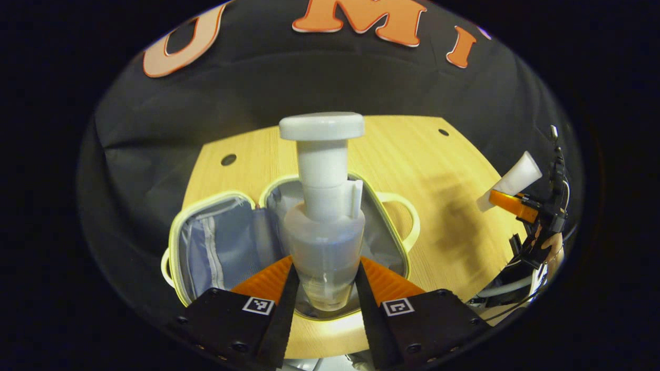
Query: Does the gap between the lens and the spot at pixel [314, 153] exceed 0.2 m? True or false?
Result: False
Query: Does the gap between the lens and the spot at pixel [377, 224] exceed 0.5 m? True or false?
Result: False
Query: Does the gap between the lens and the pump bottle at [322, 207] exceed 0.04 m? True or false?
Result: True
Query: Does the gap between the lens and the spot at pixel [297, 118] exceed 0.1 m? True or false?
Result: False
Query: Does the gap between the lens and the spot at pixel [322, 81] exceed 0.9 m? True or false?
Result: False
